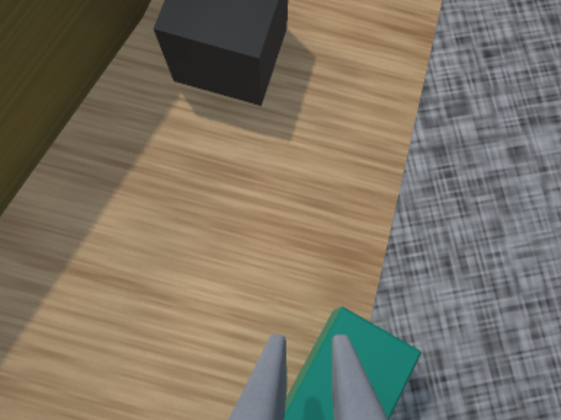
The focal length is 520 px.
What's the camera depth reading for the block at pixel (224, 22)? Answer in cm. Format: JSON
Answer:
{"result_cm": 18.1}
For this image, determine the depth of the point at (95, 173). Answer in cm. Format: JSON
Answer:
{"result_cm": 20.7}
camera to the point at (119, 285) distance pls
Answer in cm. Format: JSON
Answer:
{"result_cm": 19.7}
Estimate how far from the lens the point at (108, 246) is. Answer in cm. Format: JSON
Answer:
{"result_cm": 20.0}
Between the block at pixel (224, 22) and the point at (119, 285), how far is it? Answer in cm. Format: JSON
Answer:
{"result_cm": 10.2}
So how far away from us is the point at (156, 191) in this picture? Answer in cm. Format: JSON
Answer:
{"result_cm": 20.5}
